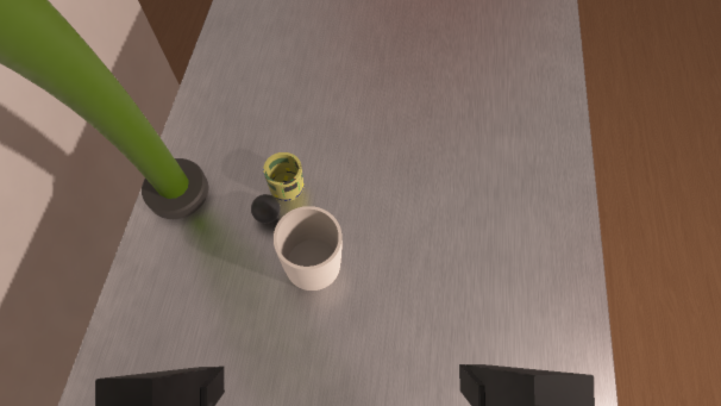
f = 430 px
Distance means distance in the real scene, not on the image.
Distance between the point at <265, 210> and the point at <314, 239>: 3 inches
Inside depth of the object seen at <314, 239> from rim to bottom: 4 inches
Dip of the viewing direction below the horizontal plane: 63 deg
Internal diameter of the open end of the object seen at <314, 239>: 3 inches
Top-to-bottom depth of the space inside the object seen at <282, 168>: 2 inches
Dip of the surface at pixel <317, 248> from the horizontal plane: 1 deg
